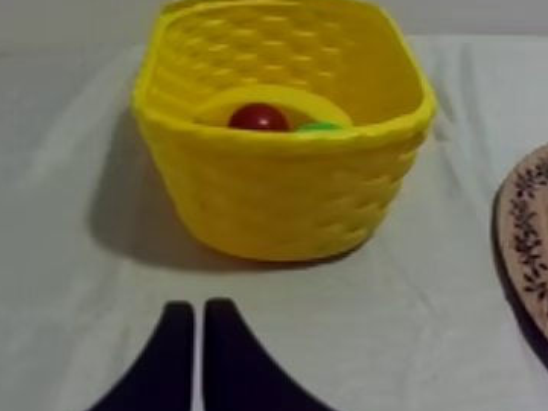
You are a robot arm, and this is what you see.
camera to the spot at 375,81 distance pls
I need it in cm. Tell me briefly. Measured from the camera, the spot at 375,81 is 46.2cm away.
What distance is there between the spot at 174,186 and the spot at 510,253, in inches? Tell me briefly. The spot at 510,253 lies at a distance from the spot at 174,186 of about 9.3in.
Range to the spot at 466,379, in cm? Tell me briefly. Measured from the camera, the spot at 466,379 is 32.6cm away.
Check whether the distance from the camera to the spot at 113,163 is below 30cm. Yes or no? No
